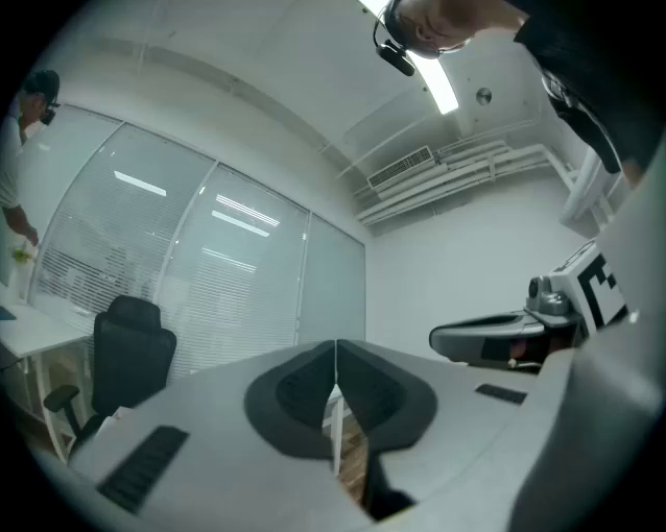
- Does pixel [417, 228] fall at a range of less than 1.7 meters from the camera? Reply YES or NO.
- NO.
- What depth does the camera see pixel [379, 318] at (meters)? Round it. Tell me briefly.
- About 2.1 meters.
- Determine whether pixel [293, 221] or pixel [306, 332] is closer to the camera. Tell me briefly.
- pixel [306, 332]
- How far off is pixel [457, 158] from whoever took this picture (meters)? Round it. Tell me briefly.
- 1.5 meters or so.
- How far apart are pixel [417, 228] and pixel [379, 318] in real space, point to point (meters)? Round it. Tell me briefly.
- 1.5 meters or so.
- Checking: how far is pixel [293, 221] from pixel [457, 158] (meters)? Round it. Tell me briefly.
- roughly 2.2 meters
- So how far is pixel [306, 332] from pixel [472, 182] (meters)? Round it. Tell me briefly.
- They're about 2.7 meters apart.
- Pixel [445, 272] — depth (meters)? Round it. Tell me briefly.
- I'd say 1.7 meters.
